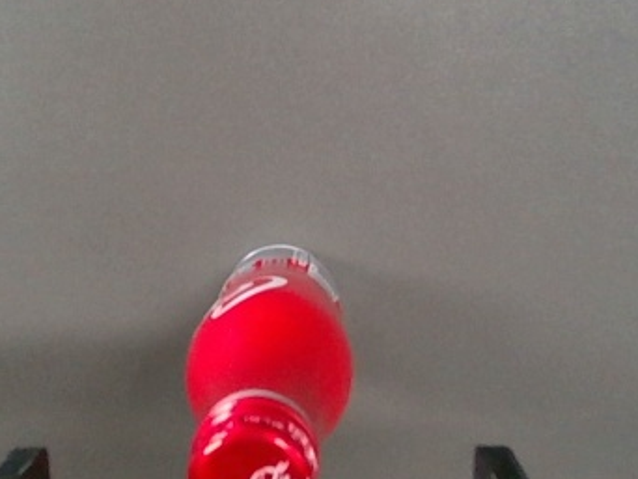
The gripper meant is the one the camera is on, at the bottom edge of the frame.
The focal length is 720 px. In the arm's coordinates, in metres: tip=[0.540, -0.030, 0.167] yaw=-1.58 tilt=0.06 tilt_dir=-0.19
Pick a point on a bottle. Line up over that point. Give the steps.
Bottle: at (267, 356)
Going straight down, the gripper lands at: (254, 460)
Error right in the image ≈ 0.002 m
Error up in the image ≈ 0.016 m
Image right, in the arm's axes = (cos(yaw), sin(yaw)) = (cos(-1.58), sin(-1.58)) = (-0.009, -1.000)
Image up, in the arm's axes = (-sin(yaw), cos(yaw)) = (1.000, -0.009)
Move = error right · image right + error up · image up = 0.002 · (-0.009, -1.000) + 0.016 · (1.000, -0.009) = (0.016, -0.002) m
Goal = tip + move = (0.540, -0.030) + (0.016, -0.002) = (0.556, -0.032) m
Distance to move = √(0.016² + (-0.002)²) = 0.016 m
Lined up already (within 0.02 m)? 0.016 < 0.02, so yes
